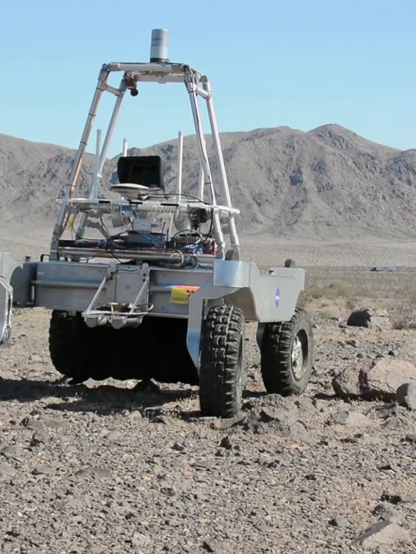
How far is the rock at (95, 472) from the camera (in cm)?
780.5
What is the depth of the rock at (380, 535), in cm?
645.7
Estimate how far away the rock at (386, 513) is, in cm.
698.8
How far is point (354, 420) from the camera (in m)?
10.34
